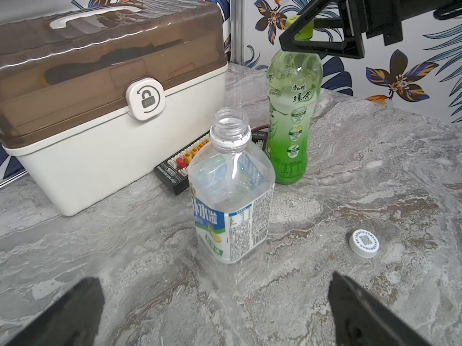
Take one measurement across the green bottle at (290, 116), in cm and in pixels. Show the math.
True size ≈ 18.3 cm
Opposite edges: (284, 184), (297, 52)
Size in pixels = √((297 − 284)² + (184 − 52)²) = 133 px
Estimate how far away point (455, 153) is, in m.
0.423
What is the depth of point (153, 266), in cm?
30.0
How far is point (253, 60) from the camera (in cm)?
81.4
